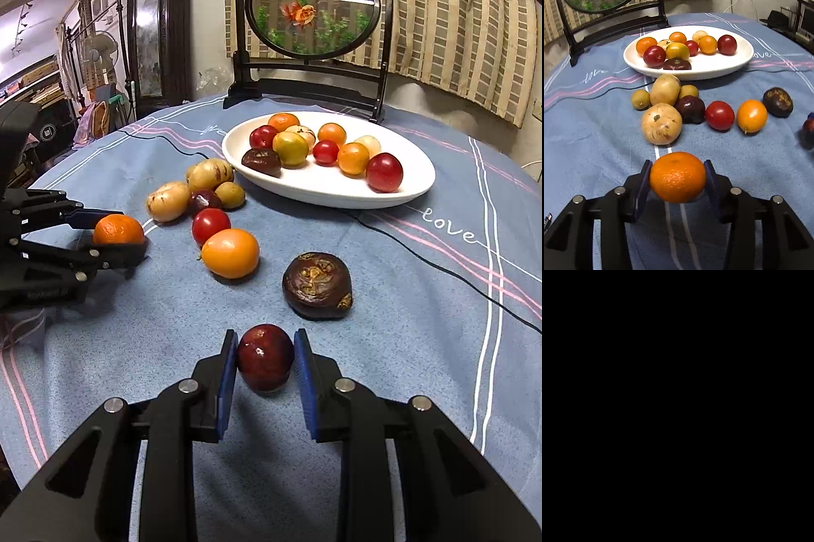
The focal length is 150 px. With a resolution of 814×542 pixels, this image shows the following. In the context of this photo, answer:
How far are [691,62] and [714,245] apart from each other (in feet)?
0.871

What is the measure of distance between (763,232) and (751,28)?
21.96 inches

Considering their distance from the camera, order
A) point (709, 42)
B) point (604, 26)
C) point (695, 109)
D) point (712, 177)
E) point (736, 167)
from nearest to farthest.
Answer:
point (712, 177)
point (736, 167)
point (695, 109)
point (709, 42)
point (604, 26)

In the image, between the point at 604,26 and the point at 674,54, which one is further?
the point at 604,26

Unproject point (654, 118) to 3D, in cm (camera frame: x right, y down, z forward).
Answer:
(-2.3, -1.6, 13.6)

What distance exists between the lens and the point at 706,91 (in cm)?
19.6

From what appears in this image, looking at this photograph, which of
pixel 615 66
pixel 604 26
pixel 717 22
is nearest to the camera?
pixel 615 66

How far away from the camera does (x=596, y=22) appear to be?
0.316 metres

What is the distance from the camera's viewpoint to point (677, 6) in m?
0.773

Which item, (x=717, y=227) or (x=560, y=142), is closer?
(x=717, y=227)

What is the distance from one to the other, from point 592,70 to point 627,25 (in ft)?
0.813

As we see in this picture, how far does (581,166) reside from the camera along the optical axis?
13.9cm

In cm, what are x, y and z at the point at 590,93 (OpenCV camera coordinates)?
(-15.6, -7.1, 21.6)

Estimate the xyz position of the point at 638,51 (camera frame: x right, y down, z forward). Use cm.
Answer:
(-8.0, -16.3, 24.5)

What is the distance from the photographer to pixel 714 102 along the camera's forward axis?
5.88 inches

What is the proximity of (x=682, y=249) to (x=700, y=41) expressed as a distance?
306 mm

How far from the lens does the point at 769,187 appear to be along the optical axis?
0.112m

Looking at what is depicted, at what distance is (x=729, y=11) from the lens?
0.814m

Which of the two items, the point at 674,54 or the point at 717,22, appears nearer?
the point at 674,54

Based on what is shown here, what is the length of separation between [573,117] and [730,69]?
0.243 m

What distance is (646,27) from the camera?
443 mm

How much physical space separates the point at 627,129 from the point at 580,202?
0.376 feet

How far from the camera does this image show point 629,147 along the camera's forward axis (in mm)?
150
